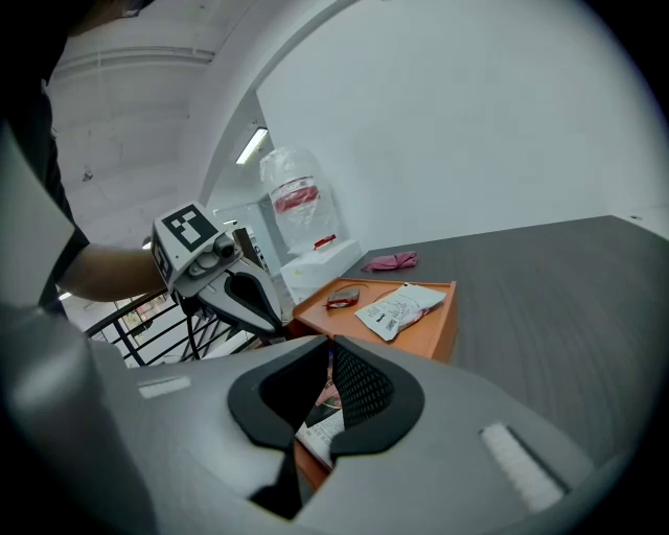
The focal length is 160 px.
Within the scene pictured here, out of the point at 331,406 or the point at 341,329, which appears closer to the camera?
the point at 331,406

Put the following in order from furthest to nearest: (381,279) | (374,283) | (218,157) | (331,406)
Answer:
(218,157) > (381,279) > (374,283) > (331,406)

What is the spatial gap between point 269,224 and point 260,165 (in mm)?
3854

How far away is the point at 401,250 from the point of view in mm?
618

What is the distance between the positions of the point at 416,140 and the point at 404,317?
627mm

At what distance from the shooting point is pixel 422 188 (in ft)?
1.727

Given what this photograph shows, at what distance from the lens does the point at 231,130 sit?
1044 millimetres

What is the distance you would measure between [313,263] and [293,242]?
0.141 metres

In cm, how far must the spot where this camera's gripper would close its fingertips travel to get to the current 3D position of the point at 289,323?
19.4

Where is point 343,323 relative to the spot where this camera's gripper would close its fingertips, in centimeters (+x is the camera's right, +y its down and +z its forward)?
(1.9, 3.6, 10.7)

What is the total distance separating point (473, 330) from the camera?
178 mm

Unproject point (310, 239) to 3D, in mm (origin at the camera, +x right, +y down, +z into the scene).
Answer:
(-92, -80, 611)

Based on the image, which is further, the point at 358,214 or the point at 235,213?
the point at 235,213

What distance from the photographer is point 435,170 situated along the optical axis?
0.474 m

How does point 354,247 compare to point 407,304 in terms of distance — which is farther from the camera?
point 354,247

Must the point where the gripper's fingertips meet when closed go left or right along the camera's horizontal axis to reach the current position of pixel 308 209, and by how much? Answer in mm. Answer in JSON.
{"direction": "left", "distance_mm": 88}

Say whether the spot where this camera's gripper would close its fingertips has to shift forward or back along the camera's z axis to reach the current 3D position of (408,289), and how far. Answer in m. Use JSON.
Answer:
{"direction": "forward", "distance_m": 0.103}

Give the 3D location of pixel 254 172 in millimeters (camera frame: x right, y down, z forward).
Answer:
(-1879, -2053, 3223)

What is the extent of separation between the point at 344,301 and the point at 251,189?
4610 millimetres

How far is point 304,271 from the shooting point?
59.5 centimetres

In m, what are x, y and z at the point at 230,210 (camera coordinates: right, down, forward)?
(-2.738, -1.309, 3.643)

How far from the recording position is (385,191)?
0.612 meters

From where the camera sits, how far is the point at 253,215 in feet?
12.894

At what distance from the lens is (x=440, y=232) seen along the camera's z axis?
55.5 cm

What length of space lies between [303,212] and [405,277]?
0.409 metres

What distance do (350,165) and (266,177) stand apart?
365 mm

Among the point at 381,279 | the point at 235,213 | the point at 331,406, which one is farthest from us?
the point at 235,213
